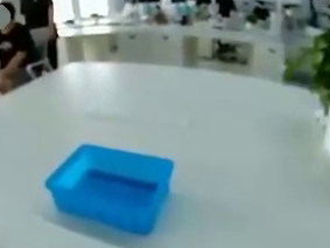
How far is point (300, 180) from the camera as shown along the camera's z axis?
43.3 centimetres

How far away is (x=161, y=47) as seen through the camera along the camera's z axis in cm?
257.5

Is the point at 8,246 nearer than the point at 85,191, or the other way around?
the point at 8,246

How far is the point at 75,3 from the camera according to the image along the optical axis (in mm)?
4685

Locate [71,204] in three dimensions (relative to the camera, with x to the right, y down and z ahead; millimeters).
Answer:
(-133, 116, 326)

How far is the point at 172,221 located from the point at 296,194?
244mm

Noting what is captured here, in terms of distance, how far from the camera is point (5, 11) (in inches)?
62.19

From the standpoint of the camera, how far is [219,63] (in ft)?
12.93

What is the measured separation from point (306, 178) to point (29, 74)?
2114mm

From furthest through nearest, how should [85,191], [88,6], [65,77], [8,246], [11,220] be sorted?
[88,6] → [65,77] → [85,191] → [11,220] → [8,246]

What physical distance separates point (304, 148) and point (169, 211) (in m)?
0.39

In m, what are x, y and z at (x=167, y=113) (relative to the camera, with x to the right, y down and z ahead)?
(0.007, -0.026, 0.662)

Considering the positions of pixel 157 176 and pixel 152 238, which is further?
pixel 157 176

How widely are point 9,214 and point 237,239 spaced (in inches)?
13.91

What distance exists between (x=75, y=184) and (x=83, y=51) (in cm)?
309.9

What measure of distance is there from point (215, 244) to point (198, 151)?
22.5 centimetres

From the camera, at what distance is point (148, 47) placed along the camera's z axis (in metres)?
2.61

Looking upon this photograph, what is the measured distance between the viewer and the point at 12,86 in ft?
5.67

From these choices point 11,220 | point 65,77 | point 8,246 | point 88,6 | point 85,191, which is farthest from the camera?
point 88,6

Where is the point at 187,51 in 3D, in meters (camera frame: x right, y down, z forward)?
(0.276, -0.811, 2.735)

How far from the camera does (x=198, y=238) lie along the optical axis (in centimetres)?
31.5

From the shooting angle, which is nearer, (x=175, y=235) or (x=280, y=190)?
(x=175, y=235)

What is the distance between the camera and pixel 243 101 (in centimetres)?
77.2
